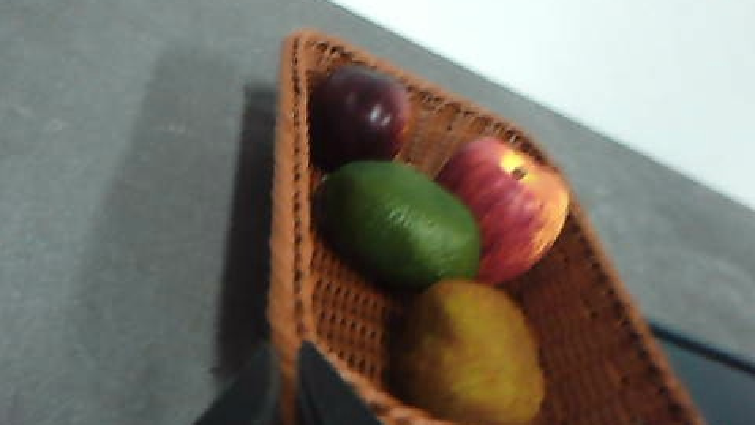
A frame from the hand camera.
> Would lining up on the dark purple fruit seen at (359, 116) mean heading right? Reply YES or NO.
YES
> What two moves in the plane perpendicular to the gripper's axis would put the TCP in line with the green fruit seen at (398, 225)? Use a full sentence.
The in-plane displacement from the gripper axis to the green fruit seen at (398, 225) amounts to 1.9 in right and 2.2 in down.
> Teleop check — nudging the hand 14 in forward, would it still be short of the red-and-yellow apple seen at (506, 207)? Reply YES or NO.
NO
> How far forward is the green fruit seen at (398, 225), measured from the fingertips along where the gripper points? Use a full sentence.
Along where the gripper points, the separation between its tips and the green fruit seen at (398, 225) is 7.7 in.
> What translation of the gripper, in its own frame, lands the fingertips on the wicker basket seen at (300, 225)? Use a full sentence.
In the gripper's frame, the offset from the fingertips to the wicker basket seen at (300, 225) is 0.1 in right, 1.4 in down and 5.7 in forward.
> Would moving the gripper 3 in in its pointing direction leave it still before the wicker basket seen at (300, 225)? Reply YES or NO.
YES
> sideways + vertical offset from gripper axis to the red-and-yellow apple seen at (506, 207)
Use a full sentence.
To center the red-and-yellow apple seen at (506, 207) on the tool axis, the gripper moves 4.3 in right and 2.4 in down.
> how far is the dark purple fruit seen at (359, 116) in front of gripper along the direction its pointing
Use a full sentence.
The forward offset of the dark purple fruit seen at (359, 116) from the gripper's fingertips along the gripper's pointing direction is 10.8 in.
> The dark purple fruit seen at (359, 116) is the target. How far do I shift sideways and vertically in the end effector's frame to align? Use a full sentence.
In the end effector's frame, pointing the fingers straight at the dark purple fruit seen at (359, 116) calls for a shift of 1.5 in right and 1.0 in down.
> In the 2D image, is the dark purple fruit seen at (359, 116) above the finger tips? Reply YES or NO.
YES.
